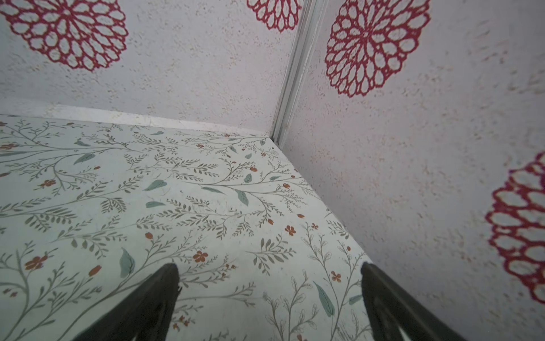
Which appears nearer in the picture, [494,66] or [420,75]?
[494,66]

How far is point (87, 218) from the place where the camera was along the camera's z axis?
0.707 feet

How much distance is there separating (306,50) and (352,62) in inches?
5.96

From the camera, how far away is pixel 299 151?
531 millimetres

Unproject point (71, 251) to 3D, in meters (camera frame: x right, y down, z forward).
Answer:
(-0.193, 0.078, 0.184)

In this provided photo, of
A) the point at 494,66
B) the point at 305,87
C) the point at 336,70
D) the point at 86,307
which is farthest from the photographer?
the point at 305,87

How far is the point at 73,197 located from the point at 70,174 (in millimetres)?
48

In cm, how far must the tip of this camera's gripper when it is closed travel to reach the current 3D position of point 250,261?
14.5

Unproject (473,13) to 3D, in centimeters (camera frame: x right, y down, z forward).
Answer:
(24.9, -17.6, 23.4)

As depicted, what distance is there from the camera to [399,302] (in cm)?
6.9

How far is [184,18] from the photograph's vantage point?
0.40 metres

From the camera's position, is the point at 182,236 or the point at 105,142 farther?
the point at 105,142

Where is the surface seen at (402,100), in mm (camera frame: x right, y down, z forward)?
(210, -98, 304)

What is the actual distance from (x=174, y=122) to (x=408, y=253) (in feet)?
1.78

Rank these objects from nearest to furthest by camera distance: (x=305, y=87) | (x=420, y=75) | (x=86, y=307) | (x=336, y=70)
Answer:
(x=86, y=307) → (x=420, y=75) → (x=336, y=70) → (x=305, y=87)

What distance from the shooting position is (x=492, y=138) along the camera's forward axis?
0.22m

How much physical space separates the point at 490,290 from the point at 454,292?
0.04 metres

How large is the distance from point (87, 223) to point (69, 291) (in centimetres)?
7.3

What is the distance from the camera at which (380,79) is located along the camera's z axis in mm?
335

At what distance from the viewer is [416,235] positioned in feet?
0.93

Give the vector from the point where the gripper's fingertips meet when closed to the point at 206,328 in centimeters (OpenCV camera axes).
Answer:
(-5.5, 8.1, 7.0)

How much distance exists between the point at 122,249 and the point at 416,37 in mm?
467

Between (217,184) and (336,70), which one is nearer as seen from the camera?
(217,184)

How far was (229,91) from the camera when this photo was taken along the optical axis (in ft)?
1.65

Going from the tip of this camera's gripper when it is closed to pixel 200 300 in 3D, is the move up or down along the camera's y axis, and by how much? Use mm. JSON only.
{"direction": "down", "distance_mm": 69}

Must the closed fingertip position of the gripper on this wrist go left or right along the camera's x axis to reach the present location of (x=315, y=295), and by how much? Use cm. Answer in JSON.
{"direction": "right", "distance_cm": 5.1}

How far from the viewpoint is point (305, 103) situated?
0.51m
